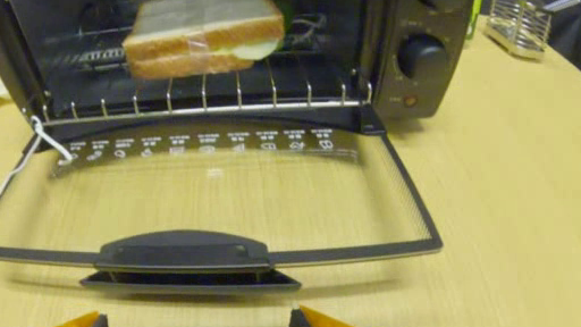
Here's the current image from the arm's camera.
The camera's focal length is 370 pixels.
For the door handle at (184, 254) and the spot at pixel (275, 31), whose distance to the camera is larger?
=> The spot at pixel (275, 31).
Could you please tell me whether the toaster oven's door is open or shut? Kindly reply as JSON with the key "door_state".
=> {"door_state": "open"}
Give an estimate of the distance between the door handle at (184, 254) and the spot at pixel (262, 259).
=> About 1.4 inches.
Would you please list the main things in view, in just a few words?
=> Toaster oven, sandwich, wire rack, table, metal rack, gripper tips
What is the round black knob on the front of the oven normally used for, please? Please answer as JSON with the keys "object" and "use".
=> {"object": "round black knob", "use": "adjusting the oven's settings"}
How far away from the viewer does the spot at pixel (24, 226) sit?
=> I'd estimate 7.7 inches.
